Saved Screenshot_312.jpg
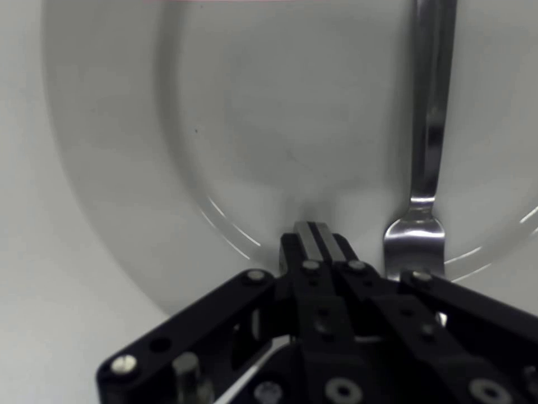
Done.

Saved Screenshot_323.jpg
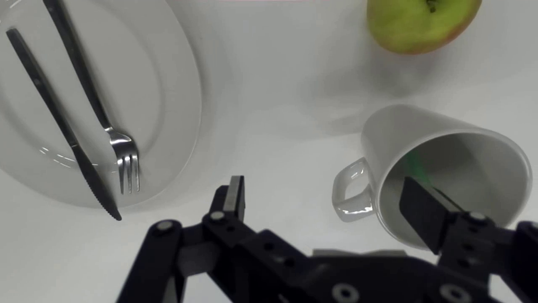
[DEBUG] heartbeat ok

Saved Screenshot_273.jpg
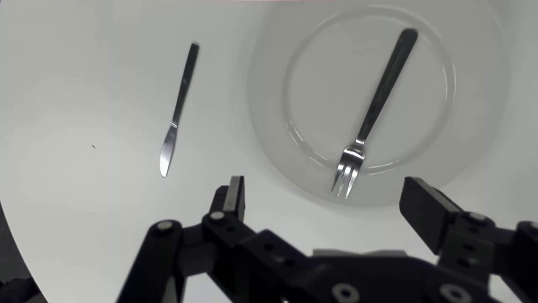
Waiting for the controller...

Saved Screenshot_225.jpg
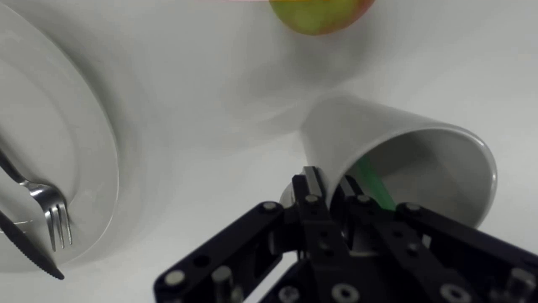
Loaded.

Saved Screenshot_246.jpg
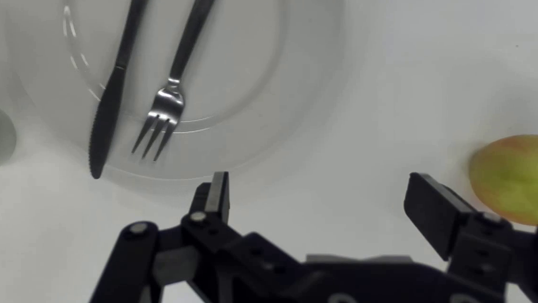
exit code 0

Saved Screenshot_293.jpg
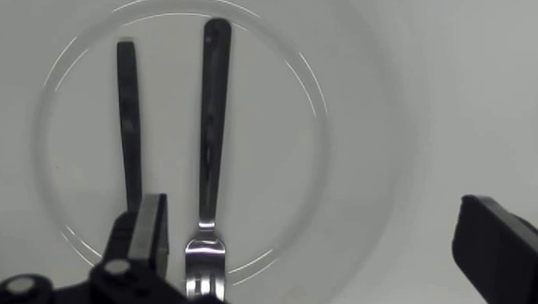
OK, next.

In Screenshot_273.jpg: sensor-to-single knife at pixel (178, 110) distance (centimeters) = 40
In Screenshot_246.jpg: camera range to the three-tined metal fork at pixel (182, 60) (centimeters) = 26
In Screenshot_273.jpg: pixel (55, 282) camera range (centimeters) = 63
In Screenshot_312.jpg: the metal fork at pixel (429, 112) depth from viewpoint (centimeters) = 16
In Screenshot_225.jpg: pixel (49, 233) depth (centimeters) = 27
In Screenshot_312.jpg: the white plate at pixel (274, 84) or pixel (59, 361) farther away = pixel (59, 361)
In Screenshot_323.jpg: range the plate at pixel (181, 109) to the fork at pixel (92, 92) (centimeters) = 9
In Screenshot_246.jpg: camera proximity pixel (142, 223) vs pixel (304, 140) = pixel (142, 223)
